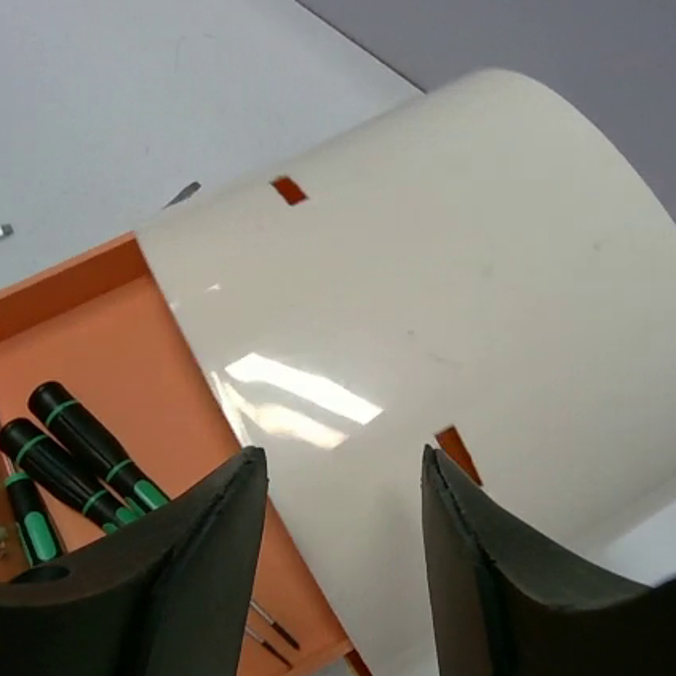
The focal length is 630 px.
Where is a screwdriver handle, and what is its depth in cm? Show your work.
Pixel: (55, 406)
Edges: (83, 463), (112, 435)
Span in pixels = sqrt((112 - 83)^2 + (463 - 435)^2) = 40 px
Physical span: about 1.5 cm
Depth = focal length * physical span / span in pixels = 630 * 1.5 / 40 = 23.6 cm
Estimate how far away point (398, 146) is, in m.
0.230
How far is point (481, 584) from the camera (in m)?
0.075
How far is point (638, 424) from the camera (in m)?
0.221
